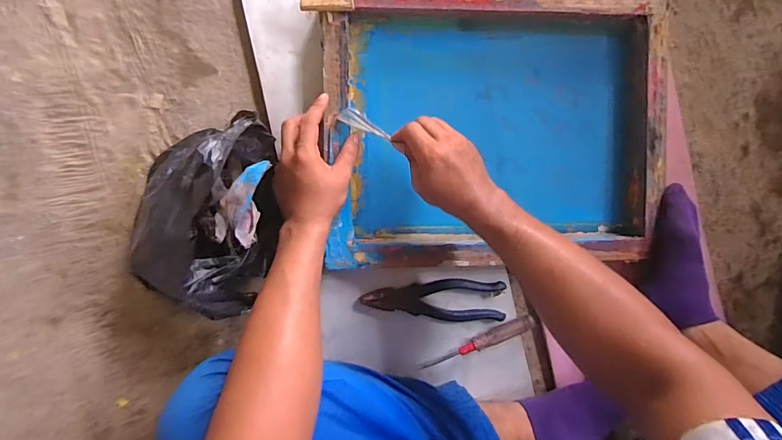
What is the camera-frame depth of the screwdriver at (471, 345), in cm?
60.1
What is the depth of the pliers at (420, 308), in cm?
60.1
